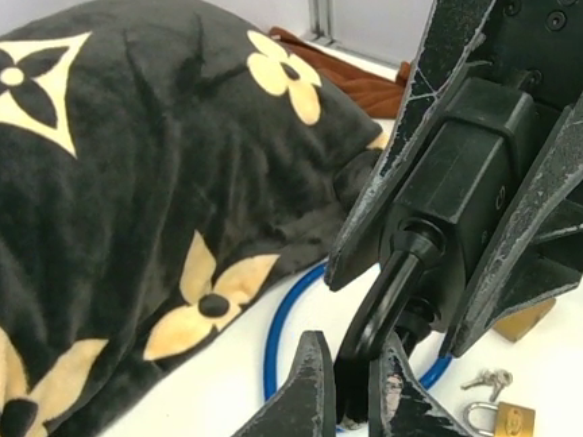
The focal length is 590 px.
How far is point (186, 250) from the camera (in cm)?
52.0
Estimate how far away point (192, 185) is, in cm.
50.3
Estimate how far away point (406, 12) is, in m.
0.905
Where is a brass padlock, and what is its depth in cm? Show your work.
Location: (513, 432)
Edge pixels: (463, 413), (534, 431)
Size in pixels = sqrt((534 - 463)^2 + (431 - 413)^2) = 73 px
Real size ≈ 5.9 cm
Distance = focal length * real size / size in pixels = 590 * 5.9 / 73 = 47.7 cm
